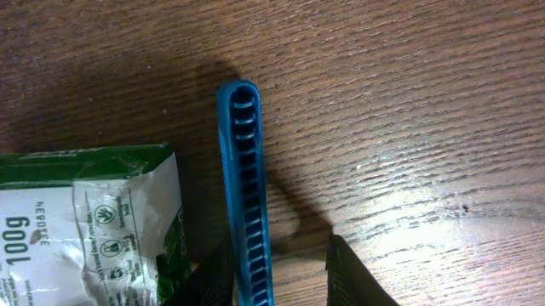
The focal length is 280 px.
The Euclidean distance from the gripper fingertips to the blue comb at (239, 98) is 5.4 cm.
